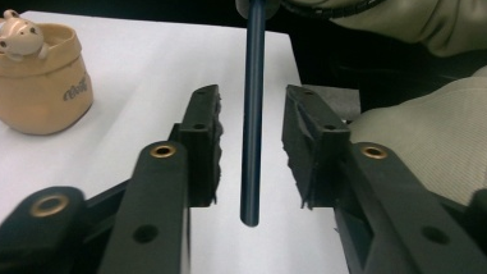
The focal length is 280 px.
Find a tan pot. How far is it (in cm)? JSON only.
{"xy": [38, 87], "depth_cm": 23.4}
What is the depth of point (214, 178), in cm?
8.7
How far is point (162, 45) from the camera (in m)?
0.445
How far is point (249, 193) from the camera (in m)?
0.113
